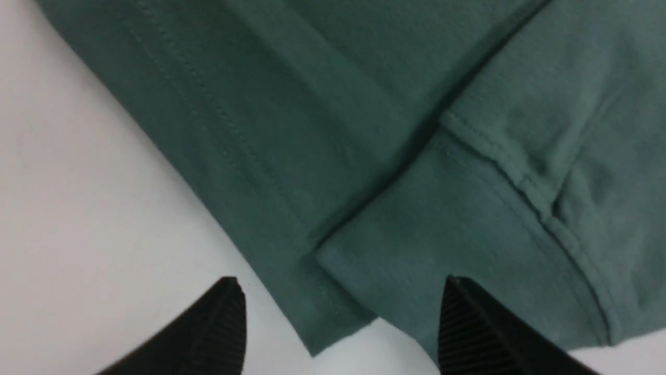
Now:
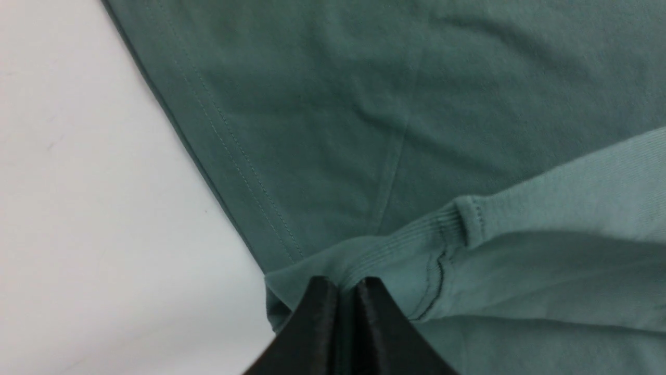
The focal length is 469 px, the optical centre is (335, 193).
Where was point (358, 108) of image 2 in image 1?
out of view
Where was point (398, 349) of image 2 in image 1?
on the gripper
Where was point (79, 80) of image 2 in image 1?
out of view
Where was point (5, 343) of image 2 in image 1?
out of view
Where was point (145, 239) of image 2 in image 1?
out of view
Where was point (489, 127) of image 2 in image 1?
out of view
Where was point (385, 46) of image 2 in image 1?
out of view
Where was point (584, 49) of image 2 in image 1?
out of view
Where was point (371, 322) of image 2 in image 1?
on the gripper
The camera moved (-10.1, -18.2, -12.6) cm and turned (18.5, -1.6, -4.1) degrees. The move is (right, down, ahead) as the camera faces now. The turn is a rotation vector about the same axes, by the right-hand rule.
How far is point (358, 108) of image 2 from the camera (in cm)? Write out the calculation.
Match in image 1: out of view, so can't triangulate
Estimated depth ≈ 21.6 cm
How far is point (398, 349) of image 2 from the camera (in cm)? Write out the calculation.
Match in image 1: it moves with the camera, so can't triangulate
Estimated depth ≈ 8.1 cm
